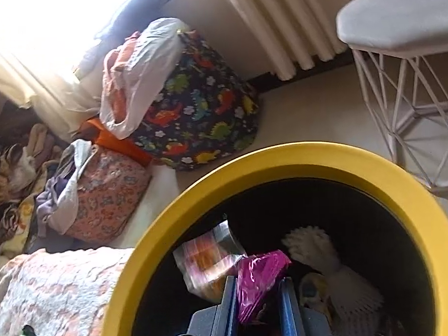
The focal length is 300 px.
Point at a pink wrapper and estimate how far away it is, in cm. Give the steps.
Pixel: (258, 272)
Edges: (237, 271), (268, 291)
Apparent span = sqrt((268 - 237)^2 + (291 - 271)^2) = 37 px
Real span: about 1.4 cm
Distance = focal length * real span / apparent span = 300 * 1.4 / 37 = 11.4 cm
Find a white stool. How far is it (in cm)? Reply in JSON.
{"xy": [415, 19], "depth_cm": 38.2}
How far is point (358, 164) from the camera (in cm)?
18.4
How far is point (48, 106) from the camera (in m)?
1.385
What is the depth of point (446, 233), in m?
0.125
